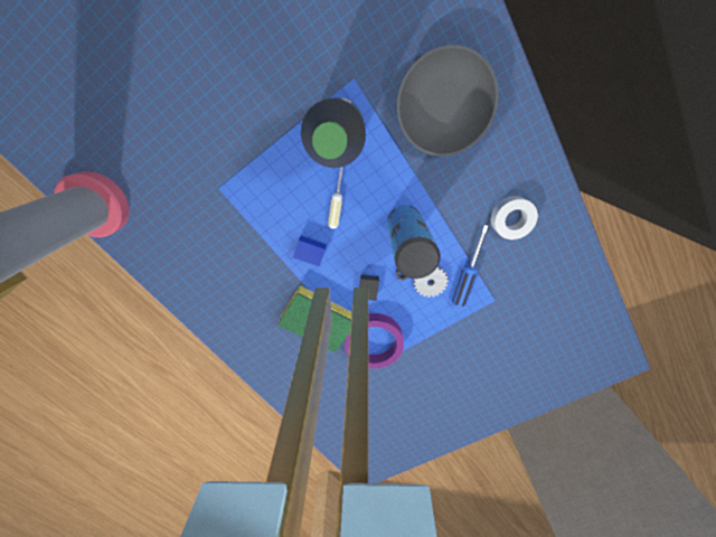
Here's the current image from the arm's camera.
Say the depth of the bottle located at (x=332, y=133). I need it in millimetres. -> 308 mm
What's the z-distance of the block located at (x=309, y=251) from the camera? I need it in millimetres. -> 523 mm
How much distance separates the camera from the can located at (x=412, y=243)? I need it in millimetres. -> 397 mm
